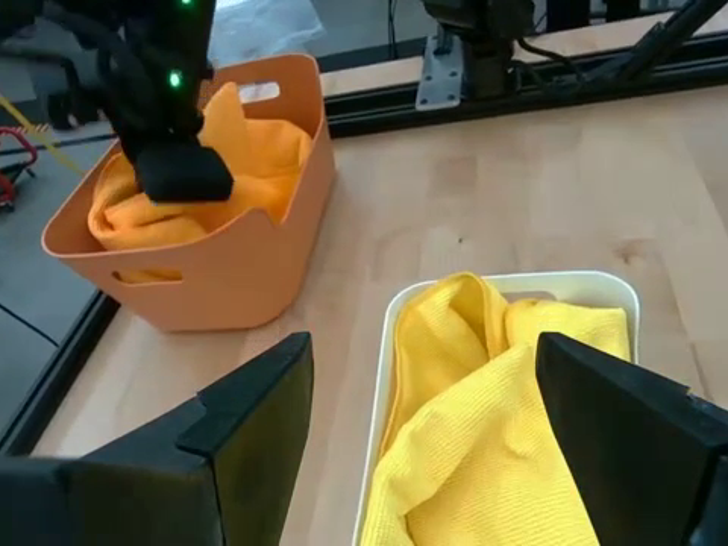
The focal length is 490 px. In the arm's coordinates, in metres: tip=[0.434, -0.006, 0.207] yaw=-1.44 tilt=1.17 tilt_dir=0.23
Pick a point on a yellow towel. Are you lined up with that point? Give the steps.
Yellow towel: at (472, 486)
Going straight down, the gripper lands: below the image
Offset right in the image ~ 0.000 m
Offset up in the image ~ 0.032 m
Image right, in the arm's axes = (cos(yaw), sin(yaw)) = (cos(-1.44), sin(-1.44)) = (0.130, -0.991)
Image up, in the arm's axes = (-sin(yaw), cos(yaw)) = (0.991, 0.130)
Move = offset right * image right + offset up * image up = 0.000 * (0.130, -0.991) + 0.032 * (0.991, 0.130) = (0.032, 0.004) m
New position = tip + move = (0.434, -0.006) + (0.032, 0.004) = (0.466, -0.002) m
Length of the move = sqrt(0.032**2 + 0.004**2) = 0.032 m
Lined up (within 0.02 m)? 0.032 >= 0.02, so no
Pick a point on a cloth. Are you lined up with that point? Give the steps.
Cloth: at (263, 146)
Going straight down, the gripper lands: below the image
Offset right in the image ~ -0.163 m
Offset up in the image ~ 0.382 m
Image right, in the arm's axes = (cos(yaw), sin(yaw)) = (cos(-1.44), sin(-1.44)) = (0.130, -0.991)
Image up, in the arm's axes = (-sin(yaw), cos(yaw)) = (0.991, 0.130)
Move = offset right * image right + offset up * image up = -0.163 * (0.130, -0.991) + 0.382 * (0.991, 0.130) = (0.357, 0.211) m
New position = tip + move = (0.434, -0.006) + (0.357, 0.211) = (0.791, 0.205) m
Length of the move = sqrt(0.357**2 + 0.211**2) = 0.415 m
Lined up (within 0.02 m)? 0.415 >= 0.02, so no
